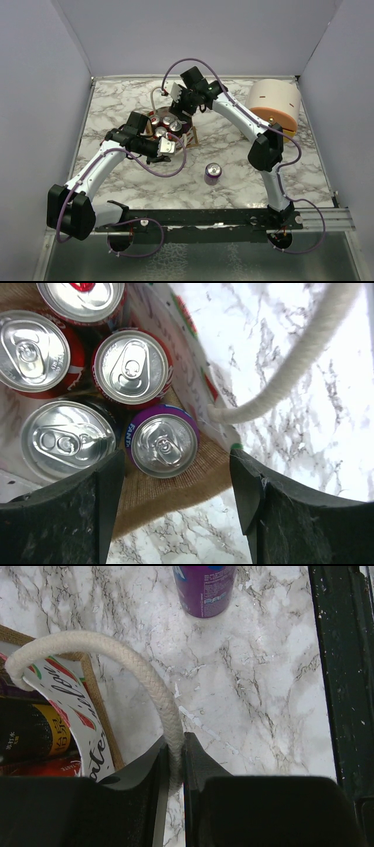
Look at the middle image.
Distance from the fingertips to the purple Fanta can at x=164, y=444: 4 centimetres.
